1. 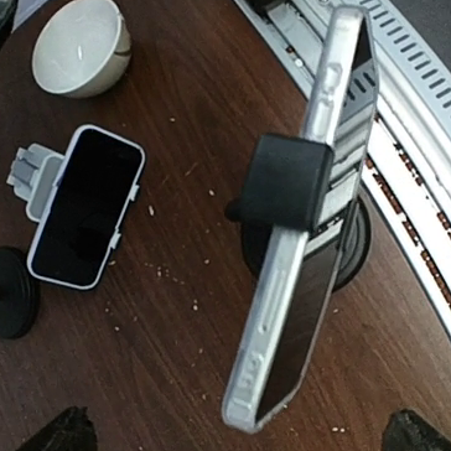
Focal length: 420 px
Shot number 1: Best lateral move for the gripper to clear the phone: right.
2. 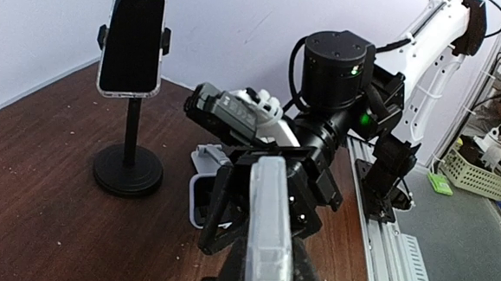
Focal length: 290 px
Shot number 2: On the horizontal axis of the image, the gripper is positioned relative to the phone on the right.
